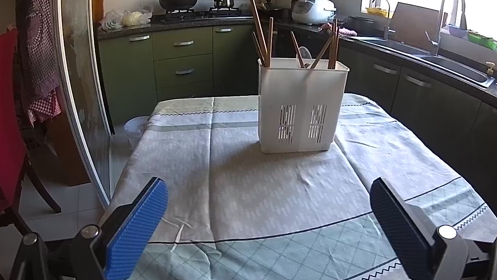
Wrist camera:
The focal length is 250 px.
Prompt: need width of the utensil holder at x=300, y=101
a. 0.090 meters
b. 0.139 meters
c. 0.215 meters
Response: b.

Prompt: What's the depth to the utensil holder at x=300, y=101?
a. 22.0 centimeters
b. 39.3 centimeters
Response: b.

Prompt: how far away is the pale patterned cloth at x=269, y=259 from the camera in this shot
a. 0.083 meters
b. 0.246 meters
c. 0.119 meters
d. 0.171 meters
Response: b.

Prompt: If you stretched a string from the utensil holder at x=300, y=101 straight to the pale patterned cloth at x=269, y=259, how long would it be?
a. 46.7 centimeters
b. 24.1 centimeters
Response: b.

